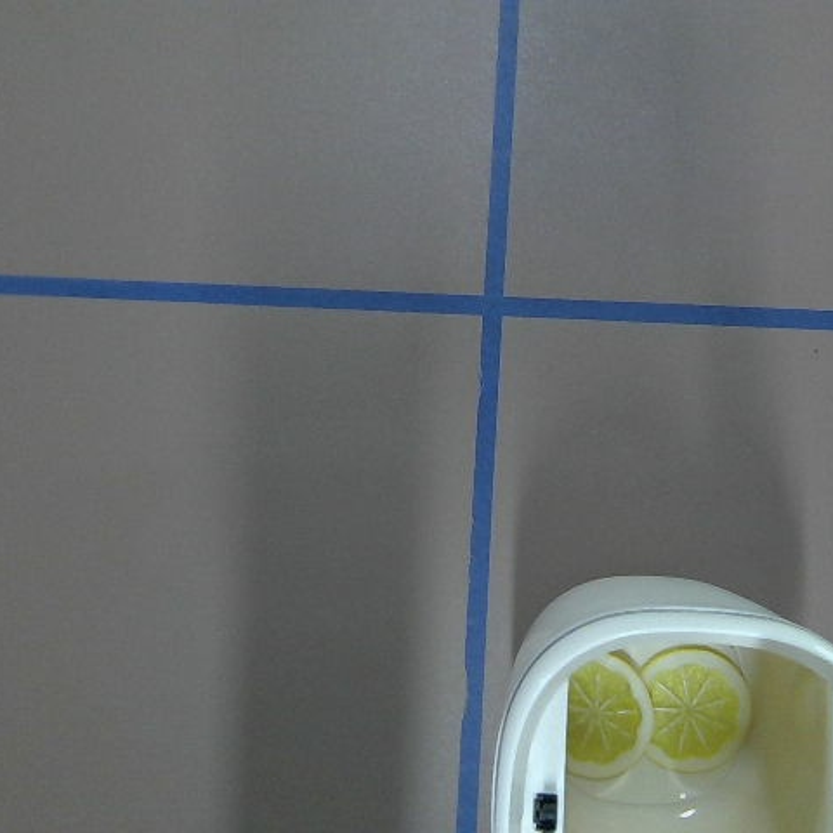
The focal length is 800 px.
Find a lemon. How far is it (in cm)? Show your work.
Position in the image: (696, 689)
Opposite edges: (654, 712), (749, 705)
Apparent span = sqrt((749 - 654)^2 + (712 - 705)^2) = 95 px
Physical span ≈ 4.7 cm
Depth = focal length * physical span / apparent span = 800 * 4.7 / 95 = 39.6 cm
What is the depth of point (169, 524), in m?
0.408
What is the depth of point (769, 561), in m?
0.403
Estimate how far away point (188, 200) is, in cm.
41.7
